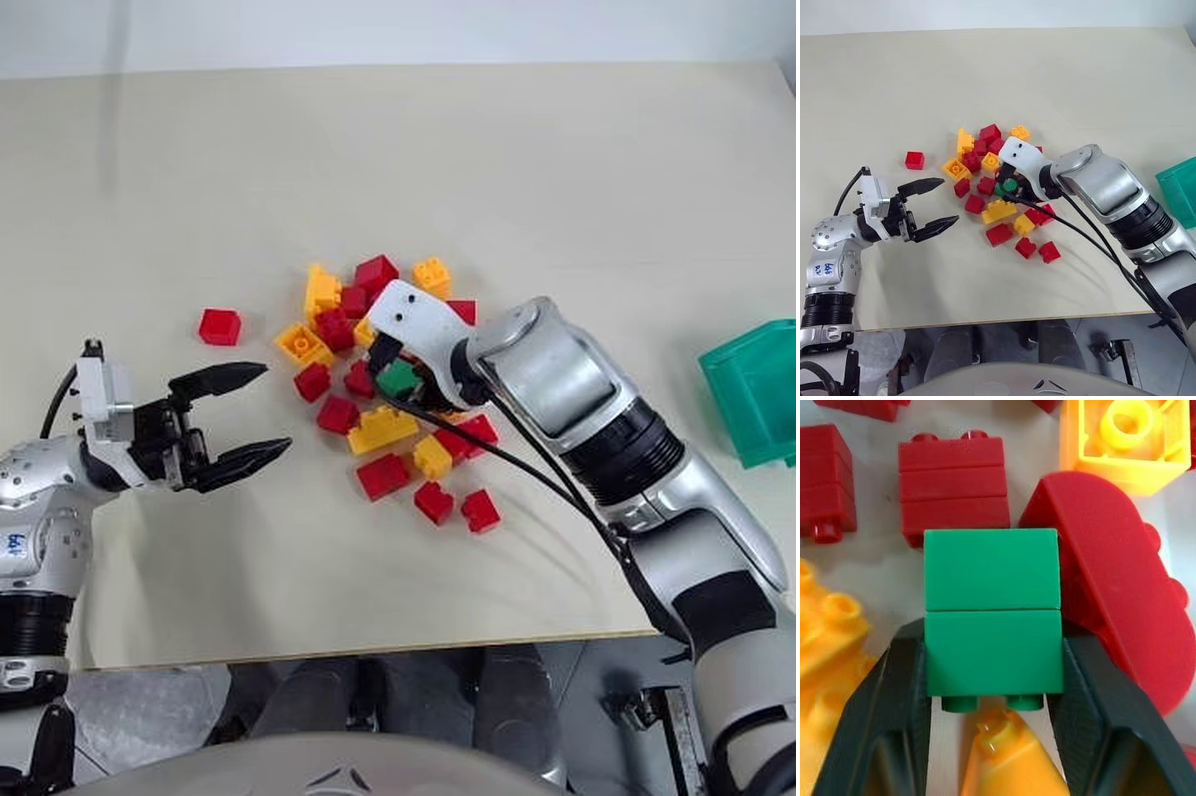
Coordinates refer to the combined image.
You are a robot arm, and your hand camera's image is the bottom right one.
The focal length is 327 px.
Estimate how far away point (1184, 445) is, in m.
0.094
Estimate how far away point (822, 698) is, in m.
0.075
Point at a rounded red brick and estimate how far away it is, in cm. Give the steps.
Position in the image: (1118, 574)
Opposite edges: (1060, 472), (1175, 708)
Size in the image = sqrt((1175 - 1060)^2 + (708 - 472)^2) = 263 px
Real size ≈ 6.6 cm
Depth = focal length * real size / size in the image = 327 * 6.6 / 263 = 8.2 cm
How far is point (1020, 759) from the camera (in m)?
0.088
